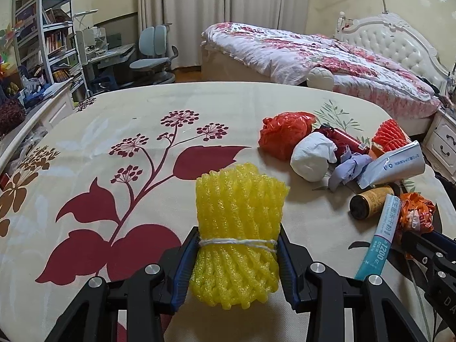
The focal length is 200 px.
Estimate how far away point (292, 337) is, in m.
0.10
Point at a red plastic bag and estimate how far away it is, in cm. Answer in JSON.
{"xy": [281, 133], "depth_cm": 19.3}
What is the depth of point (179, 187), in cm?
18.4
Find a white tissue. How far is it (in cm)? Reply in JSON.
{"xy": [312, 155], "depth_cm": 16.1}
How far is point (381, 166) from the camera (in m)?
0.17
